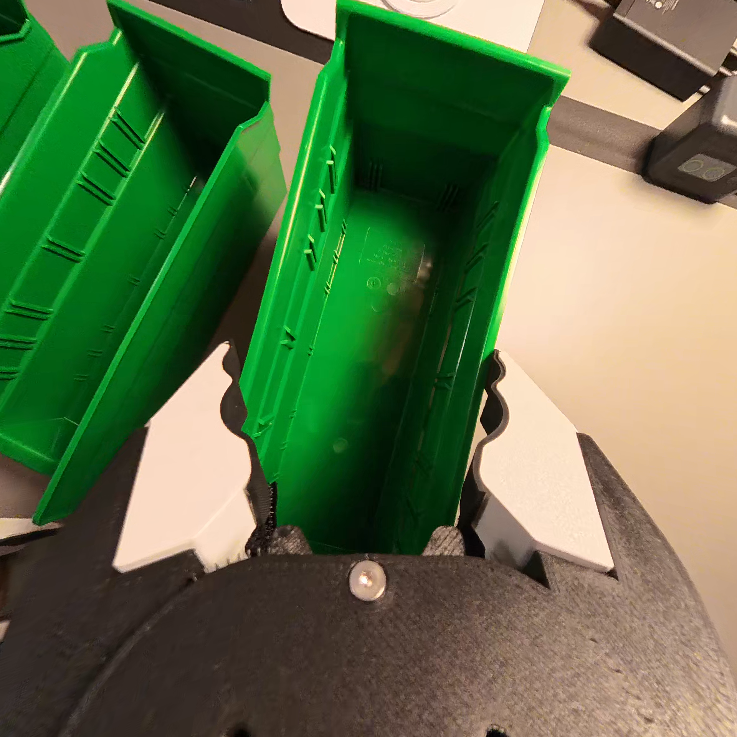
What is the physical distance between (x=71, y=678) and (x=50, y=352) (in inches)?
10.69

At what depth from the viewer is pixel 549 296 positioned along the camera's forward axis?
10.85 inches

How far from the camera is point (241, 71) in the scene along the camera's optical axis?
178 millimetres

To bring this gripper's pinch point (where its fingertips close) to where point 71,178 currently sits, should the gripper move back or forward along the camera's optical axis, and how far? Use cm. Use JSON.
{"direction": "forward", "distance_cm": 4.2}

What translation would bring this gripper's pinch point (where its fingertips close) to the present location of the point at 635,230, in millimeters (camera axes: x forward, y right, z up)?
(126, 242, 110)

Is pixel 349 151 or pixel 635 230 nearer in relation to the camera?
pixel 349 151

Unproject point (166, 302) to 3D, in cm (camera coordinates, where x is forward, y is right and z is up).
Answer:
(18.4, -12.0, 3.9)

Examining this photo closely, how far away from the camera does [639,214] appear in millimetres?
279

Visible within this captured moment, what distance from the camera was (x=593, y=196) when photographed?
0.918 ft

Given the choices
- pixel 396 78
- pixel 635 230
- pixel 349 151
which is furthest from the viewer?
pixel 635 230

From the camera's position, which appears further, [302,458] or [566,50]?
[566,50]

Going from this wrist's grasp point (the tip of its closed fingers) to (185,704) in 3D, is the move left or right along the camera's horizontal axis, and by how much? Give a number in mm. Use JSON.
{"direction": "left", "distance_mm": 21}

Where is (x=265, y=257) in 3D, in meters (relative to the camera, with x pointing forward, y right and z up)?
(0.274, -0.091, 0.099)

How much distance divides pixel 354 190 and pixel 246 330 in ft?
0.474

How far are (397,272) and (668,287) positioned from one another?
253mm

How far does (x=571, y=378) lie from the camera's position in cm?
27.2

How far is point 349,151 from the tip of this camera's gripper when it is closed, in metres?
0.122

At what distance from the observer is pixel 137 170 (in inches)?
8.89

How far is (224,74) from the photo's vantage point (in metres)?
0.185

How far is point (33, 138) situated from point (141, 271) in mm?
103

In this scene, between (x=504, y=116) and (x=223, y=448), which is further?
(x=504, y=116)

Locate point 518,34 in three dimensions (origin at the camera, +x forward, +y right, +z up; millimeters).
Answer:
(282, 136, 305)

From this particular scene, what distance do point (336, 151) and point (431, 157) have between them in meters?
0.062

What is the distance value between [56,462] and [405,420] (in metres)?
0.245

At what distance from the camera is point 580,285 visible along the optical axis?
0.276 m

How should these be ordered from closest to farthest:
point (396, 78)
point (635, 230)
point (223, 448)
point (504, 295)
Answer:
point (223, 448) → point (504, 295) → point (396, 78) → point (635, 230)

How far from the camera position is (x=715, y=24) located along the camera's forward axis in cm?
26.0
